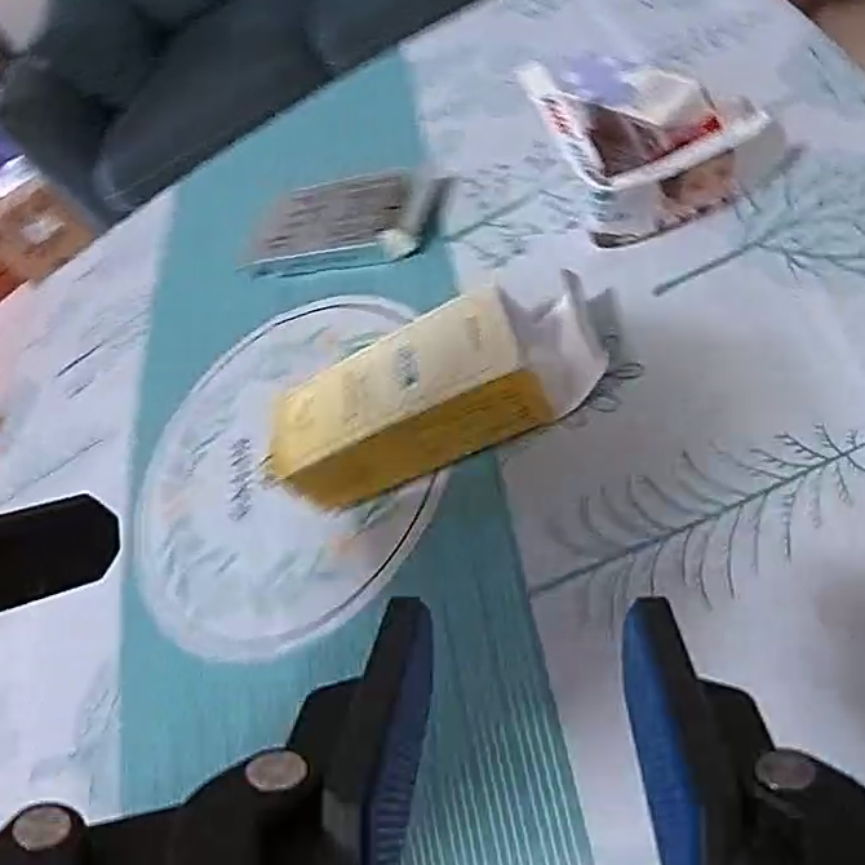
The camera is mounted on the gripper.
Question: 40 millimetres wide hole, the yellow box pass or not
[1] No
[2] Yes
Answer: 1

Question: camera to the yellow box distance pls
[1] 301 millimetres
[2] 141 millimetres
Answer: 1

